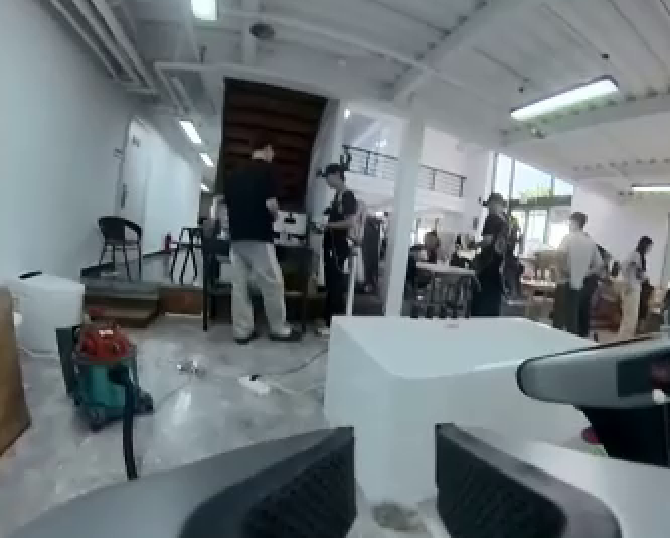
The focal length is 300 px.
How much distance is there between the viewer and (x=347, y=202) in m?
2.92

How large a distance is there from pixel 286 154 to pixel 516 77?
326.4cm

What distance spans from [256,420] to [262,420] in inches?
1.27

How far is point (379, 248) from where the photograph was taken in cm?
394.6

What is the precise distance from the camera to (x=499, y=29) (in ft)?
6.28

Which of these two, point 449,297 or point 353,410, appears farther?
point 449,297

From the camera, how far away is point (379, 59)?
9.359 ft

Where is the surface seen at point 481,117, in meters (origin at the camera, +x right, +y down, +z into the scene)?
(1.948, -2.121, 3.638)

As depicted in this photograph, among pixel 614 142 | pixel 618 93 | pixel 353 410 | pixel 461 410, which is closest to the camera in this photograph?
pixel 461 410

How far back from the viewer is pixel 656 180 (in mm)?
3013

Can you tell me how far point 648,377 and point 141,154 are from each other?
18.752 feet

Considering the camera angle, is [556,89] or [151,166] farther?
[151,166]

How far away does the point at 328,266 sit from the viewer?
10.112ft

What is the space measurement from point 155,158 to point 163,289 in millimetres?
3206

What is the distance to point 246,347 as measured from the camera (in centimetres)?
254.4

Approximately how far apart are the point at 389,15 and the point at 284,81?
4.902ft

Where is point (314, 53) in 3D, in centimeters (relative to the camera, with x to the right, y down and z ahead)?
(-28.6, -229.4, 292.3)

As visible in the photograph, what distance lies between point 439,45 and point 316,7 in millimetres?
1137

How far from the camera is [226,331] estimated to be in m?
2.89

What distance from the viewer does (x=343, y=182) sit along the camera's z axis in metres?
2.99

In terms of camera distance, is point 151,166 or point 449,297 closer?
point 449,297

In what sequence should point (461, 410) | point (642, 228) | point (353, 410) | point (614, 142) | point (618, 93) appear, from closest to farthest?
1. point (461, 410)
2. point (353, 410)
3. point (618, 93)
4. point (614, 142)
5. point (642, 228)

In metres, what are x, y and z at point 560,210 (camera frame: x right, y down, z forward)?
(3.760, -1.039, 4.243)
